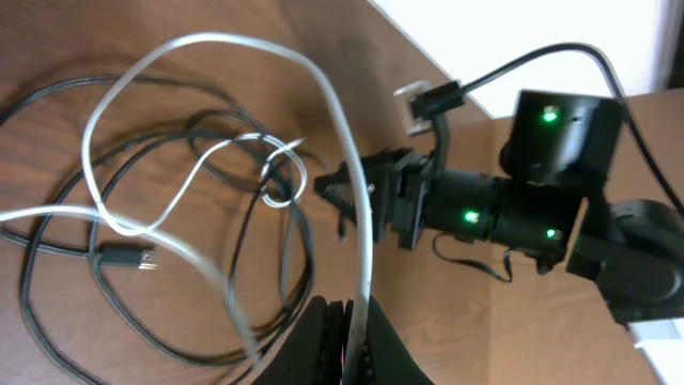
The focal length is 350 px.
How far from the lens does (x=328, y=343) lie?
74mm

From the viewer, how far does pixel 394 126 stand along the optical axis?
0.588 meters

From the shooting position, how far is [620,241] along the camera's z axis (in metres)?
0.220

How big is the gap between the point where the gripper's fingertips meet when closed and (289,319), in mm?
326

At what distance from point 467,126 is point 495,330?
1.807 feet

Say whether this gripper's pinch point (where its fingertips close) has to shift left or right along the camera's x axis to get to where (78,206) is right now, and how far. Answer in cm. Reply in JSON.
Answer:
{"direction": "left", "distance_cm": 18.9}

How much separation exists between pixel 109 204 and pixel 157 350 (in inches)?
4.96

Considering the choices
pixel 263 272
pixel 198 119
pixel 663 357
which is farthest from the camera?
pixel 263 272

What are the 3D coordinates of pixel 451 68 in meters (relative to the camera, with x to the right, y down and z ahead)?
(0.231, -0.268, 0.746)

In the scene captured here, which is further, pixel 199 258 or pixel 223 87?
pixel 223 87

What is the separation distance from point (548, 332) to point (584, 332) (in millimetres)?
75

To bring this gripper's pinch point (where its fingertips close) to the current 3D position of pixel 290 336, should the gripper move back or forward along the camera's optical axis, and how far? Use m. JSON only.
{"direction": "back", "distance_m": 0.025}

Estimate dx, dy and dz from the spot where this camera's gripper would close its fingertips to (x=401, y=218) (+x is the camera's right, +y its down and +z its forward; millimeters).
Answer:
(46, -14, 179)

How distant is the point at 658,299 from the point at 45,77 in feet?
1.380

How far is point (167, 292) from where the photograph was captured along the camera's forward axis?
0.962 ft

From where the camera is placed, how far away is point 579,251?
0.228m

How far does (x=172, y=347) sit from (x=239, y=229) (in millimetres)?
118

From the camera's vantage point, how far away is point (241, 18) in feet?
1.165

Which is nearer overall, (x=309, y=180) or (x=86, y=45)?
(x=86, y=45)

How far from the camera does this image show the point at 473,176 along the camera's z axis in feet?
0.952

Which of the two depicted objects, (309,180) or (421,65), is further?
(421,65)

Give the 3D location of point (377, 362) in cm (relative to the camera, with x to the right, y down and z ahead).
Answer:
(0.6, 3.0, 6.1)

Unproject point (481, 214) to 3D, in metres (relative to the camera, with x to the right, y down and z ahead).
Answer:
(0.107, 0.017, 0.271)

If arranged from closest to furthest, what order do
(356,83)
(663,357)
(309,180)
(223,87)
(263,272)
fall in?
(663,357) < (223,87) < (263,272) < (309,180) < (356,83)

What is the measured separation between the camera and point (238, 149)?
350 mm

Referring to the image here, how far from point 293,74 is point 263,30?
0.187 feet

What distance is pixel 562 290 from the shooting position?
85.5cm
